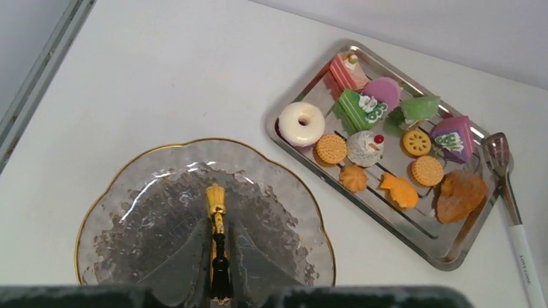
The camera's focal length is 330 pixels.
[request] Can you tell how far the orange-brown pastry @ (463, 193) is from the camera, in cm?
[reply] Approx. 49 cm
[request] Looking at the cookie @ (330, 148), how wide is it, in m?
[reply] Approx. 0.05 m
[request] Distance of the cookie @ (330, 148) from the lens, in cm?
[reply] Approx. 50 cm
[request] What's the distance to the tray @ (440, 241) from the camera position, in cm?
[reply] Approx. 49 cm
